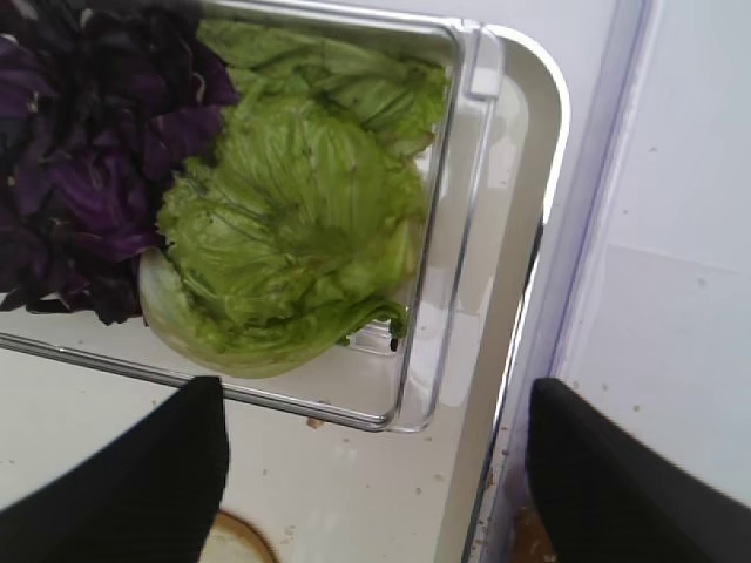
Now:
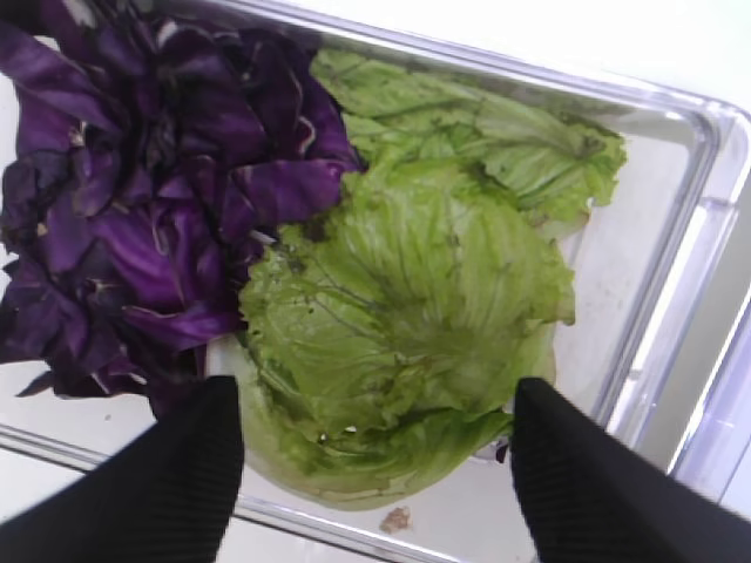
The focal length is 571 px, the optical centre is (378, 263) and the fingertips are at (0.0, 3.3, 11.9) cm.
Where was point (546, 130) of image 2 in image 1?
[375, 64]
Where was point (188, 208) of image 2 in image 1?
[116, 152]
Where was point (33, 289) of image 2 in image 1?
[8, 232]
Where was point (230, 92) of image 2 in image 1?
[138, 57]
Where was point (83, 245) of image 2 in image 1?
[44, 192]
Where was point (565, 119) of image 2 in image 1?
[399, 57]
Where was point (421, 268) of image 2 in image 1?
[286, 176]
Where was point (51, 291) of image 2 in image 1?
[21, 231]
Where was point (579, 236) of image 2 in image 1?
[430, 154]
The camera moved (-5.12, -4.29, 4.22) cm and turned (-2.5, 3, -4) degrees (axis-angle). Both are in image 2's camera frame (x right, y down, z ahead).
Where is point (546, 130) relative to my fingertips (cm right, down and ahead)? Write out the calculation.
Same point in image 1: (375, 64)
Lens distortion: small
With the camera's turn undone = (375, 64) rotated by (2.5, -3, 4) degrees = (360, 35)
Shift in x = 360 − 546 = -186 px
Pixels from centre = 360 − 378 = -18 px
Depth = (focal length × move right − pixels from centre × move ahead) / shift = (571 × (-5.12) − (-18) × 4.22) / (-186) = (-2923.52 − (-75.96)) / (-186) = -2847.56 / (-186) = 15.3 cm
Right of the camera = (x − centre x) × depth / focal length = (546 − 378) × 15.3 / 571 = 4.5 cm
Down from the camera = (y − centre y) × depth / focal length = (130 − 263) × 15.3 / 571 = -3.6 cm
Offset = (right, down, depth) − fingertips = (4.5, -3.6, 15.3) − (0.0, 3.3, 11.9) = (4.5, -6.9, 3.4) cm
Would the fingertips close on that exact spot? no
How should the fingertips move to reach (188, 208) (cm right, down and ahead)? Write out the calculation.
Same point in image 1: (116, 152)
Lens distortion: small
With the camera's turn undone = (116, 152) rotated by (2.5, -3, 4) degrees = (86, 103)
Shift in y = 103 − 208 = -105 px
Pixels from centre = 103 − 263 = -160 px
Depth = (focal length × move down − pixels from centre × move ahead) / shift = (571 × (-4.29) − (-160) × 4.22) / (-105) = (-2449.59 − (-675.2)) / (-105) = -1774.39 / (-105) = 16.9 cm
Right of the camera = (x − centre x) × depth / focal length = (188 − 378) × 16.9 / 571 = -5.6 cm
Down from the camera = (y − centre y) × depth / focal length = (208 − 263) × 16.9 / 571 = -1.6 cm
Offset = (right, down, depth) − fingertips = (-5.6, -1.6, 16.9) − (0.0, 3.3, 11.9) = (-5.6, -4.9, 5.0) cm
Would the fingertips close on that exact spot? no
